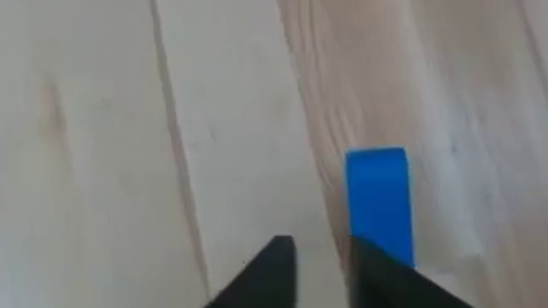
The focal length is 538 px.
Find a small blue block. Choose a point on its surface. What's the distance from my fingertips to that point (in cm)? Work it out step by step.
Where the fingertips would meet: at (325, 257), depth ≈ 10.9 cm
Small blue block: at (381, 203), depth ≈ 15.3 cm
Ahead = object depth - fingertip depth = 15.3 - 10.9 = 4.4 cm
Right of the fingertips ≈ 2.0 cm
Down from the fingertips ≈ -0.8 cm
Distance = √(ahead² + right² + down²) = √(4.4² + 2.0² + (-0.8)²) = 4.9 cm
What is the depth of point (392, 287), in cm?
7.9
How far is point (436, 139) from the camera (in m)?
0.173
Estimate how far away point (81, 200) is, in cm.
19.1
